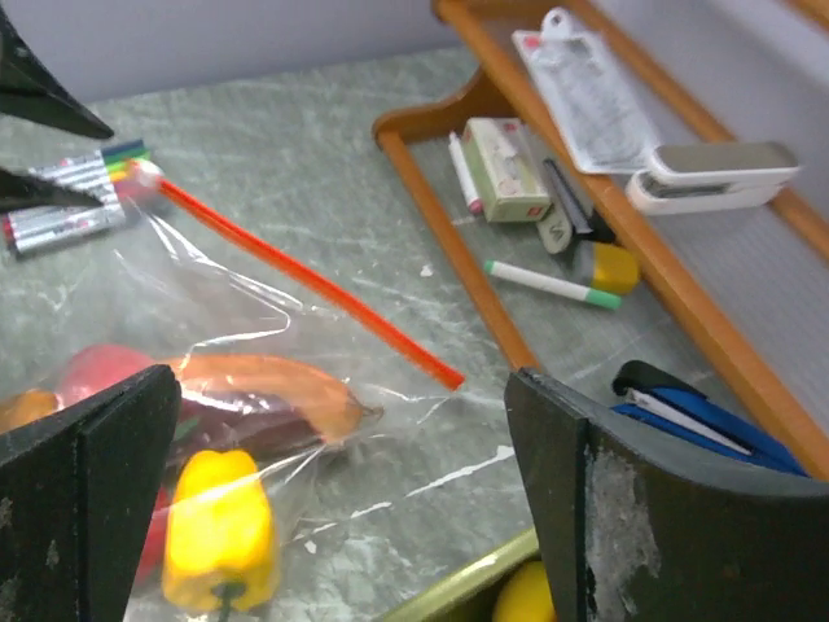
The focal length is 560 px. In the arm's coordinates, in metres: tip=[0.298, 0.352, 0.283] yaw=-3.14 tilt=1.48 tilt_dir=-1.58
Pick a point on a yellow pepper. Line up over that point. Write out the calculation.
Yellow pepper: pixel (215, 525)
Where the gripper would land: (311, 571)
Offset right in the image ≈ -0.058 m
Offset up in the image ≈ 0.011 m
Image right, in the arm's axes = (cos(yaw), sin(yaw)) = (cos(-3.14), sin(-3.14)) = (-1.000, -0.002)
Image up, in the arm's axes = (-sin(yaw), cos(yaw)) = (0.002, -1.000)
Move = offset right × image right + offset up × image up = -0.058 × (-1.000, -0.002) + 0.011 × (0.002, -1.000) = (0.058, -0.011) m
New position = tip + move = (0.298, 0.352) + (0.058, -0.011) = (0.356, 0.341) m
Length of the move = √(0.058² + (-0.011)²) = 0.059 m
Lined up already (within 0.02 m)? 0.059 ≥ 0.02, so no
